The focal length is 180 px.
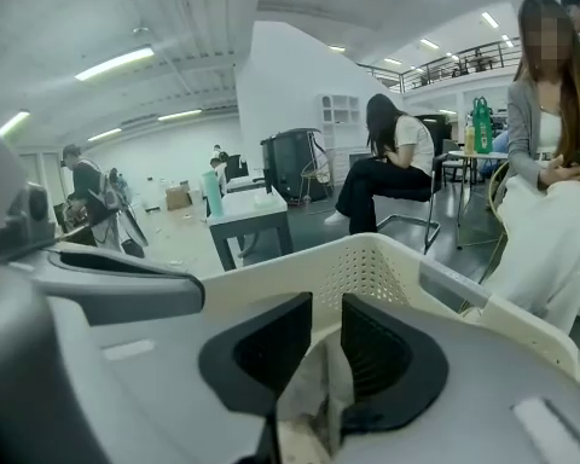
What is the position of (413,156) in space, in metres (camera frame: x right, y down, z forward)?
(0.775, -0.469, 0.912)

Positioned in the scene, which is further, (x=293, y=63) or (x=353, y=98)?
(x=353, y=98)

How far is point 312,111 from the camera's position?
2957 millimetres

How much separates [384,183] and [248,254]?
102.3cm

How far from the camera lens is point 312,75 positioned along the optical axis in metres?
2.694

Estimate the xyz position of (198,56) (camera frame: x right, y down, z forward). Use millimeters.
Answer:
(-1631, -2676, 2048)

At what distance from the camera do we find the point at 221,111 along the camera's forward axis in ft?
14.197

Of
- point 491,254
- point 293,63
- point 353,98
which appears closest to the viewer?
point 491,254

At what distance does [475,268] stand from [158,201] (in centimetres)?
641.2

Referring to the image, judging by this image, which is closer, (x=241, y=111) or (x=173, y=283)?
(x=173, y=283)

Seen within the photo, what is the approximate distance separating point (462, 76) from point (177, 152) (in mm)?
7866

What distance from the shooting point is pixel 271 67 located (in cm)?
242.6

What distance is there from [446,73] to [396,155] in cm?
580.1

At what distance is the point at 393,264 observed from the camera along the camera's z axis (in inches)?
7.61

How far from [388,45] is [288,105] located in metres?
4.666

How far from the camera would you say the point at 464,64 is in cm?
214.4

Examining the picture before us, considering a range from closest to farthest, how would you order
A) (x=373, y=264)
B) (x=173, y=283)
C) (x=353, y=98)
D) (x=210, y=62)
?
1. (x=173, y=283)
2. (x=373, y=264)
3. (x=210, y=62)
4. (x=353, y=98)

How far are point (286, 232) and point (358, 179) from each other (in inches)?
23.91

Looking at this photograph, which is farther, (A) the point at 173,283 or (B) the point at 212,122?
(B) the point at 212,122

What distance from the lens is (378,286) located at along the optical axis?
0.229 metres

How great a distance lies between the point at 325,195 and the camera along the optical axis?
2.532 meters

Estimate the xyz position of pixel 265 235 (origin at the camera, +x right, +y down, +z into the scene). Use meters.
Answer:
(-0.199, 0.026, 1.486)

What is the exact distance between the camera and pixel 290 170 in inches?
94.79
